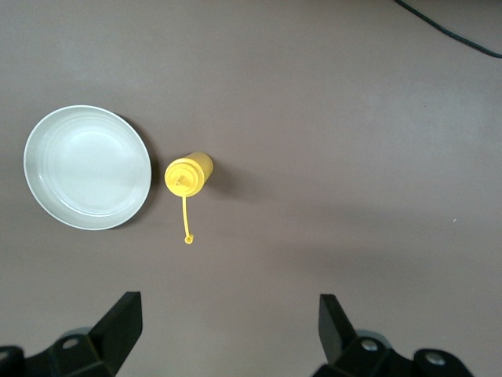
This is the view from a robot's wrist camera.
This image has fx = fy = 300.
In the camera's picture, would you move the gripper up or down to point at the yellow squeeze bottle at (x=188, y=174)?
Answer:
up
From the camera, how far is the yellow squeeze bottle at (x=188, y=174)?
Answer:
14.0 in
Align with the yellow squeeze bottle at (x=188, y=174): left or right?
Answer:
left
